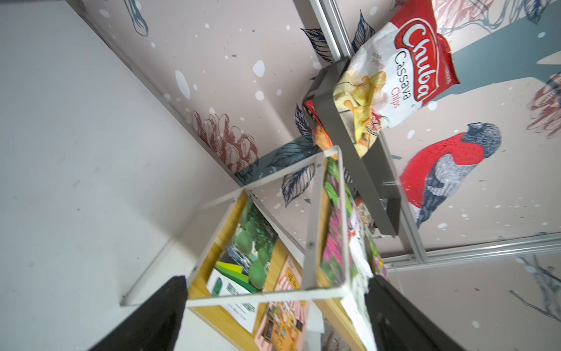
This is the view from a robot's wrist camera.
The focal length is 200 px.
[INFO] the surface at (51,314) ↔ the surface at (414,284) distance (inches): 38.7
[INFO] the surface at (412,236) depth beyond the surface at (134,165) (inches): 10.9
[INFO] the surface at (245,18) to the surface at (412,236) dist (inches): 30.5
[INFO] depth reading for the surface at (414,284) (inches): 29.6
